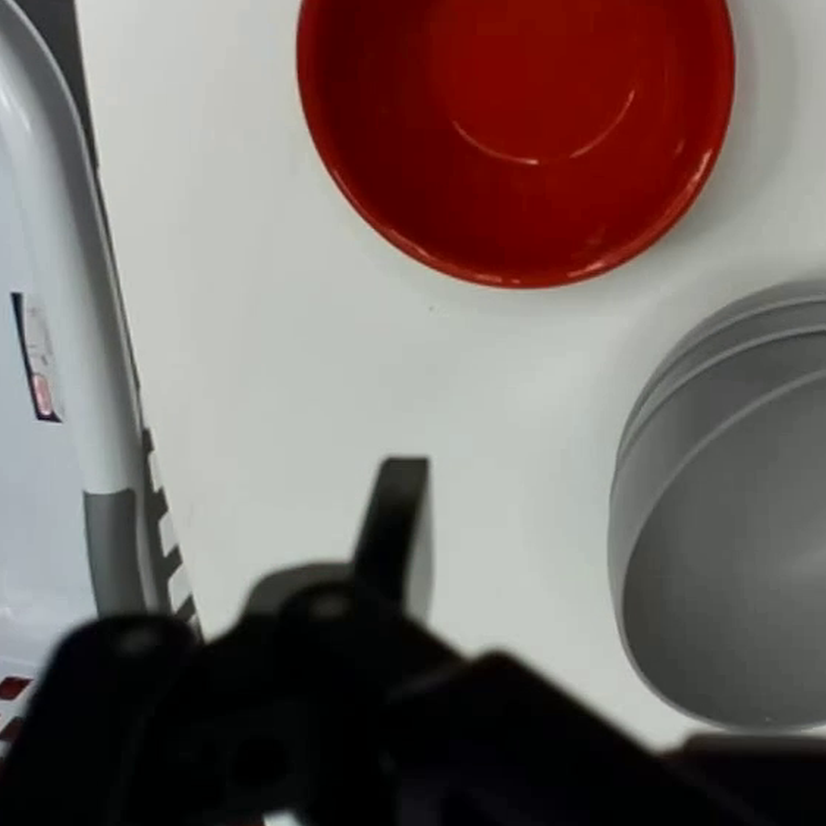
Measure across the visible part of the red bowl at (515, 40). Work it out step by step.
True size ≈ 16.2 cm
Opposite edges: (298, 67), (732, 67)
Size in pixels = 732 - 298 = 434 px
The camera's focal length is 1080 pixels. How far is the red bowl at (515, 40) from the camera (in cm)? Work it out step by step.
Distance = focal length × true size / size in pixels = 1080 × 16.2 / 434 = 40.3 cm
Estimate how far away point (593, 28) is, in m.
0.43
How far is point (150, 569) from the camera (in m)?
0.59
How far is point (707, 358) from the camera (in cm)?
39.7
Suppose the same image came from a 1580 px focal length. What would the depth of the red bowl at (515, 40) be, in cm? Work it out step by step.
Distance = focal length × true size / size in pixels = 1580 × 16.2 / 434 = 59.0 cm
